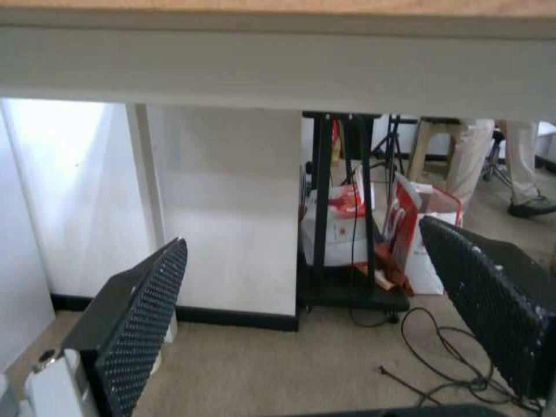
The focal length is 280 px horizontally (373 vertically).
Q: Work out how far point column 363, row 234 is from point column 171, row 201. Give it in centimetres.
A: 67.3cm
Q: Tell me which of point column 90, row 138 and point column 359, row 273 is more distant from the lens.
A: Point column 359, row 273
Q: Depth estimate for point column 444, row 354, please. Give it in centimetres.
A: 94.6cm
